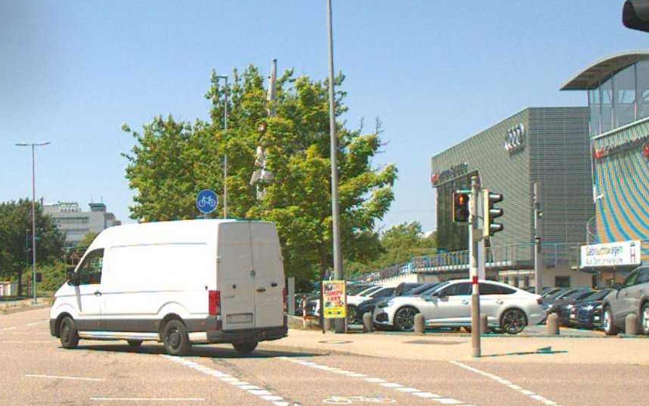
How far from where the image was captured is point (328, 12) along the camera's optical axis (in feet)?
101

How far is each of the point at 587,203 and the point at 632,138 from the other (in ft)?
58.6

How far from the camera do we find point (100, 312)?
24905mm

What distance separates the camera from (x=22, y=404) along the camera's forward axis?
1380 cm

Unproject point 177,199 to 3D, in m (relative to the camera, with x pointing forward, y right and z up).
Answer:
(64.17, -7.81, 0.16)

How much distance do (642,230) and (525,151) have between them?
2035 cm

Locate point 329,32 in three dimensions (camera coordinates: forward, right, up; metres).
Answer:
(30.68, 0.10, 4.03)

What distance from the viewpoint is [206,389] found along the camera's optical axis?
15826 millimetres

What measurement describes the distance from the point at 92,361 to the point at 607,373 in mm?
8848

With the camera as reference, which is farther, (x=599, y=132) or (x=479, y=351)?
(x=599, y=132)

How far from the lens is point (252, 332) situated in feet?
73.7

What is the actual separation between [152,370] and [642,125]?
4376 cm

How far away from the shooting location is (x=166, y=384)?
54.4ft

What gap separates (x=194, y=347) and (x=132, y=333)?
1.90m

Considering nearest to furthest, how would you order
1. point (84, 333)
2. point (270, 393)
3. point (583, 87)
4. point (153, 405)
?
1. point (153, 405)
2. point (270, 393)
3. point (84, 333)
4. point (583, 87)

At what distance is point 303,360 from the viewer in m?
21.7

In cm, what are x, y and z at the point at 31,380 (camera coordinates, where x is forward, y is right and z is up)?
(1704, -420, -242)

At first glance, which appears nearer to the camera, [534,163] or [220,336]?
[220,336]

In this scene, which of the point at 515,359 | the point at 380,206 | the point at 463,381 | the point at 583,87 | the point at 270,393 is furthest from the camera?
the point at 583,87

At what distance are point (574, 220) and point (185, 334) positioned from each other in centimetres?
5750

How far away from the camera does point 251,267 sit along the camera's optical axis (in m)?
22.7

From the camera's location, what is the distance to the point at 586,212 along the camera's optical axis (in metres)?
77.5

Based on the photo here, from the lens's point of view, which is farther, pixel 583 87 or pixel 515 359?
pixel 583 87
